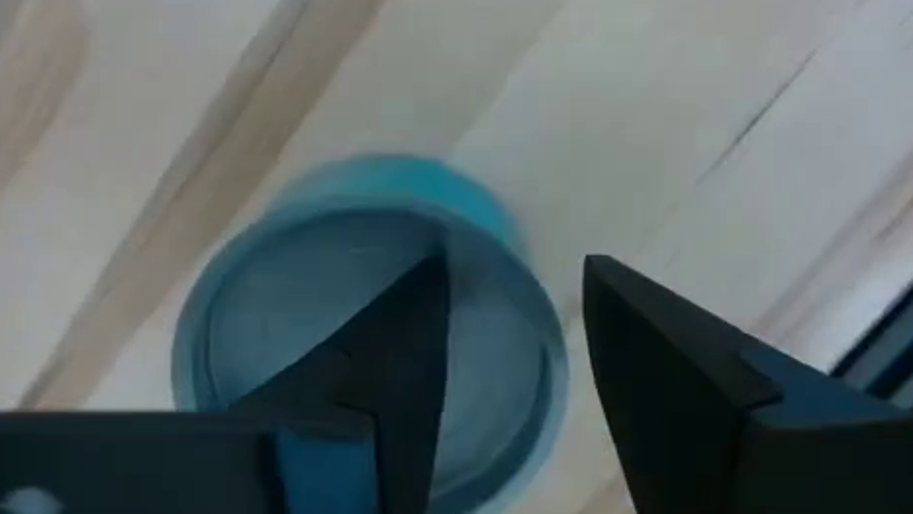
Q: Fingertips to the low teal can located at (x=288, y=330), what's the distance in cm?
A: 4.4cm.
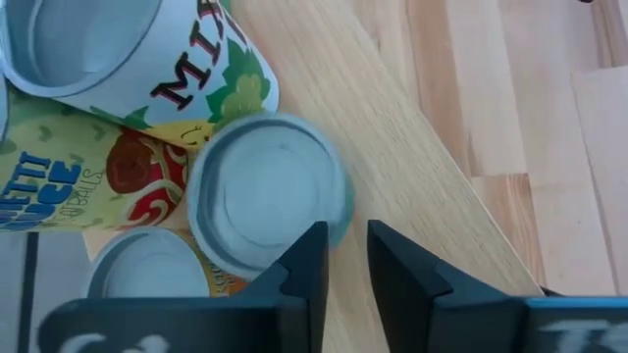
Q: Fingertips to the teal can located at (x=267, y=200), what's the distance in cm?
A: 3.5cm.
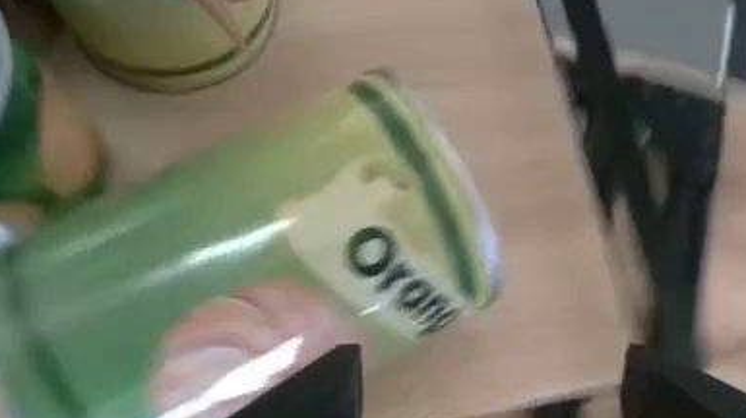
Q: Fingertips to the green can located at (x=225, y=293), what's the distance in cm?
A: 6.9cm.
